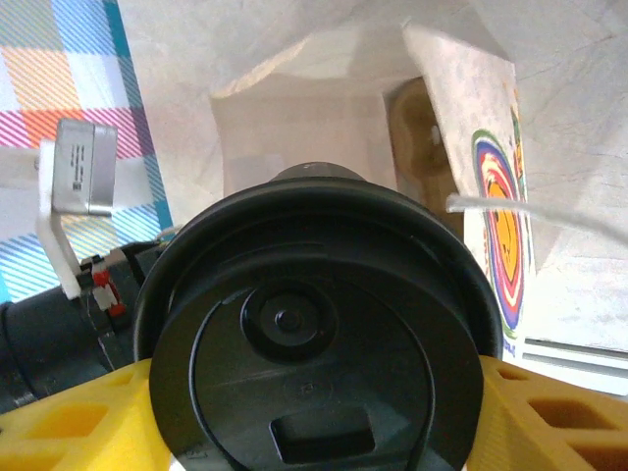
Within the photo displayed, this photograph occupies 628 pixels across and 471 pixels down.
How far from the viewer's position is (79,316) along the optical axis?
0.560ft

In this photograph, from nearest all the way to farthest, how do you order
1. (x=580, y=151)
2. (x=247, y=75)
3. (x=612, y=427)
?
(x=612, y=427) → (x=580, y=151) → (x=247, y=75)

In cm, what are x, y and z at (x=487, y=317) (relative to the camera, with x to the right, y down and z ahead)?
(4.0, 1.8, 8.7)

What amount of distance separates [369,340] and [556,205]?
0.359m

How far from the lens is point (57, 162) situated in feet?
0.541

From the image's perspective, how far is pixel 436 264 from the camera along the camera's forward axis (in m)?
0.083

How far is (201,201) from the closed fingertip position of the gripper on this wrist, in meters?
0.580

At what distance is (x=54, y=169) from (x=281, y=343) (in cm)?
14.4

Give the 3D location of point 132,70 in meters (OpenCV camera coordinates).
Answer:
(-0.321, -0.303, 0.695)

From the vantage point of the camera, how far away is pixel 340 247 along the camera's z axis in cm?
7.3

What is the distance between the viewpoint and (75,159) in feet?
0.552

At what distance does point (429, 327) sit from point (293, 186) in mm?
38

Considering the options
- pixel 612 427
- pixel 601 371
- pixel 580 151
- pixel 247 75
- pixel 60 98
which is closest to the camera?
pixel 612 427

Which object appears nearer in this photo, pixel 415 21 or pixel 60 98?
pixel 415 21

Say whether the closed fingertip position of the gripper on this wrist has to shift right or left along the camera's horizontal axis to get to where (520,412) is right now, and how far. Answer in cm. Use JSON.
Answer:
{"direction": "right", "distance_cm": 3.5}

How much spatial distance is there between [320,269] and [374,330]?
0.056ft

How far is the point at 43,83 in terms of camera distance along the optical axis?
22.78 inches

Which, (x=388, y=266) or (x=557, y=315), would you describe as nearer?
(x=388, y=266)

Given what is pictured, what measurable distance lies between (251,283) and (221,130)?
53.3 centimetres

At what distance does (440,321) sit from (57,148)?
0.171 metres

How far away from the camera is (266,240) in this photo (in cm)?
7.8

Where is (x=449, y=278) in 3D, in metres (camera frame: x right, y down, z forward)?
(0.031, 0.009, 0.085)

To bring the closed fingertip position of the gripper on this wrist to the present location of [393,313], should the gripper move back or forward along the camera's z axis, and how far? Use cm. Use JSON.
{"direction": "back", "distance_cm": 1.9}

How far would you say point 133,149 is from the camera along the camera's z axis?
2.297 ft

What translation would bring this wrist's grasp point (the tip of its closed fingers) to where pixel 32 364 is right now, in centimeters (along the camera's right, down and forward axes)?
(-11.9, 1.9, 7.0)

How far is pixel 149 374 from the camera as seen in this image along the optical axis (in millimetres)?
81

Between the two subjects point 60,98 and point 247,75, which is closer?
point 247,75
